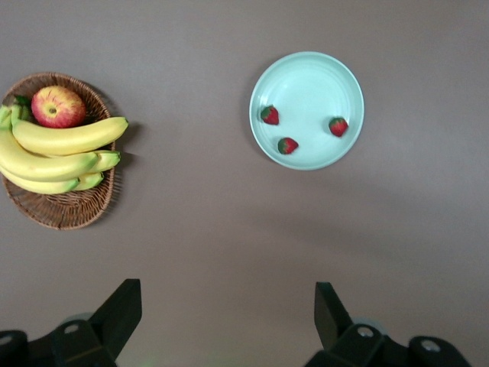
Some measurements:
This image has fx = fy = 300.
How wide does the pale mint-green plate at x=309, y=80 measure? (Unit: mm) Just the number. 199
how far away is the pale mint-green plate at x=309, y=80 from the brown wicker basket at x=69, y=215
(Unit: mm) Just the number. 514
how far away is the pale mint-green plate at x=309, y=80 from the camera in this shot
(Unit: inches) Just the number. 20.5
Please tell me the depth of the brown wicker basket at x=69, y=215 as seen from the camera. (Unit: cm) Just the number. 56.2
